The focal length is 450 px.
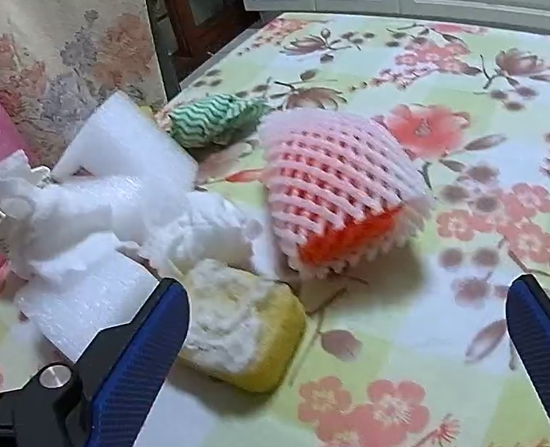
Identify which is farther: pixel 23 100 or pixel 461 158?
pixel 23 100

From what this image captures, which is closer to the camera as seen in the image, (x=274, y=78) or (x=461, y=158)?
(x=461, y=158)

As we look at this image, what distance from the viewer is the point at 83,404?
0.253ft

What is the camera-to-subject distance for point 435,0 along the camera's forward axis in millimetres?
1469

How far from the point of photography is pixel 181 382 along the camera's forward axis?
8.86 inches

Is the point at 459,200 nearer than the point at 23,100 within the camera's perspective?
Yes

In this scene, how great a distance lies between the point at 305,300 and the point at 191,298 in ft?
0.197

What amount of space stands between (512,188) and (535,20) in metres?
1.479

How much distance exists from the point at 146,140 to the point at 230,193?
6.9 cm

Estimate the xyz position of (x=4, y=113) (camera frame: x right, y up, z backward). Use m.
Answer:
(-0.265, 0.094, -0.371)

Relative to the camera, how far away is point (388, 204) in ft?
0.667

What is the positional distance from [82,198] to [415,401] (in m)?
0.199

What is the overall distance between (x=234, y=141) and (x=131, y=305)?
18.5 cm

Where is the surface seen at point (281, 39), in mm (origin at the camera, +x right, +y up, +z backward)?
(4, 202, -472)

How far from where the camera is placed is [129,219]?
0.253 metres

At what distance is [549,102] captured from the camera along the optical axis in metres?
0.296

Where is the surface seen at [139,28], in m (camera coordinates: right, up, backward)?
(-0.229, 0.304, -0.661)

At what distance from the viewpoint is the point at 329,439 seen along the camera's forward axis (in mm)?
186

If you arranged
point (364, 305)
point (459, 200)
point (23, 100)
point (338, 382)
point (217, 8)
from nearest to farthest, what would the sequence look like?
point (338, 382)
point (364, 305)
point (459, 200)
point (23, 100)
point (217, 8)

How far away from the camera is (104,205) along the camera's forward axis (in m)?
0.247

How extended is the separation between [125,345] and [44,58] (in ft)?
1.872

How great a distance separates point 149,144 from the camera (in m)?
0.290

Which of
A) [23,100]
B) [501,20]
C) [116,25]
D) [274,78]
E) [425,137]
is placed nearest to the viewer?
[425,137]
